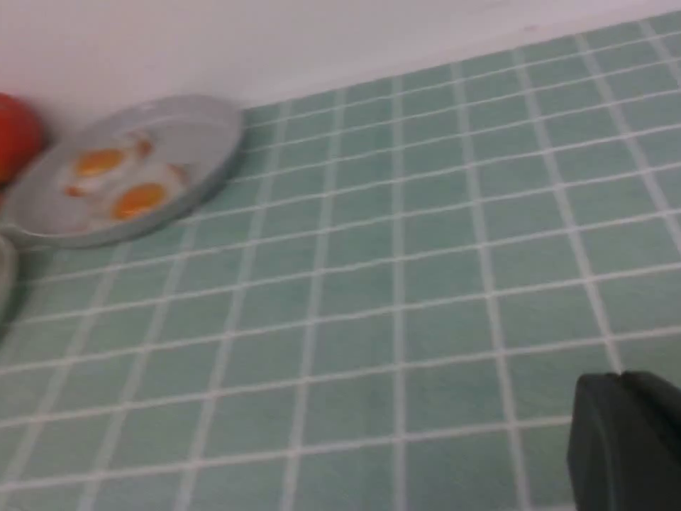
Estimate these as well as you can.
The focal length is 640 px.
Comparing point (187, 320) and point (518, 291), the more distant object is point (187, 320).
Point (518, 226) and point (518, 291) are 5.2 cm apart.
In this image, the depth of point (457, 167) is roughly 42.6 cm.
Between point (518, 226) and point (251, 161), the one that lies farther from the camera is point (251, 161).
